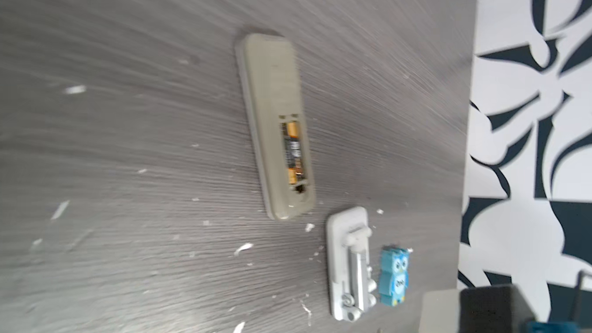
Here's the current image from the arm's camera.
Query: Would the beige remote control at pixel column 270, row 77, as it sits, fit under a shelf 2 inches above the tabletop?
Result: yes
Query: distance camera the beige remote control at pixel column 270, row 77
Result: 8.6 inches
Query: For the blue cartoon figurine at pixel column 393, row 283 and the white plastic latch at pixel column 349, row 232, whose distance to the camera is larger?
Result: the blue cartoon figurine
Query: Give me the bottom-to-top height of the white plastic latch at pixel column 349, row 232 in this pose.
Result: 1.0 inches
